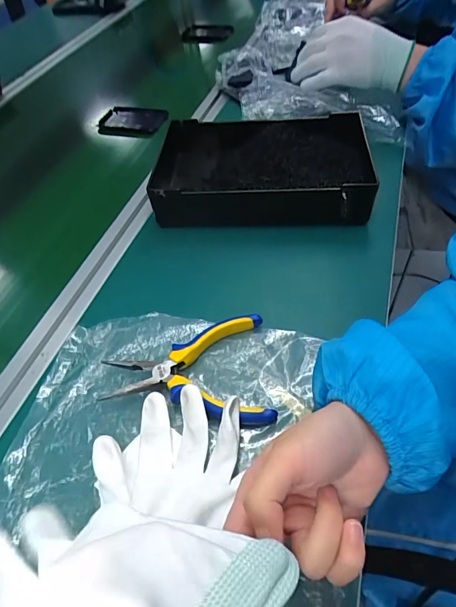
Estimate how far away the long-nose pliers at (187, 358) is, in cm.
34.3
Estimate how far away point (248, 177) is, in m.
0.476
